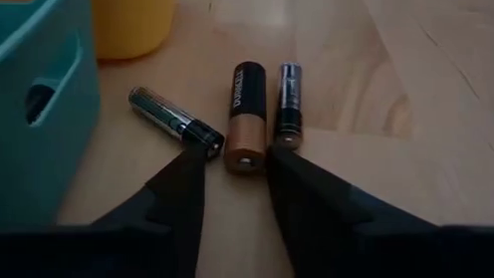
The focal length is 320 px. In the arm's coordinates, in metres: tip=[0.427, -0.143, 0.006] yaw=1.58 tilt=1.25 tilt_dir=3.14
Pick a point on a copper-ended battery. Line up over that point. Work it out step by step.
Copper-ended battery: at (246, 114)
Where the gripper would land: (235, 158)
Offset right in the picture ≈ 0.004 m
Offset up in the picture ≈ 0.013 m
Picture right, in the arm's axes = (cos(yaw), sin(yaw)) = (cos(1.58), sin(1.58)) = (-0.009, 1.000)
Picture up, in the arm's axes = (-sin(yaw), cos(yaw)) = (-1.000, -0.009)
Move = offset right · picture right + offset up · picture up = 0.004 · (-0.009, 1.000) + 0.013 · (-1.000, -0.009) = (-0.013, 0.004) m
Goal = tip + move = (0.427, -0.143) + (-0.013, 0.004) = (0.414, -0.139) m
Distance to move = √((-0.013)² + 0.004²) = 0.014 m
Lined up before moving (within 0.02 m)? 0.014 < 0.02, so yes
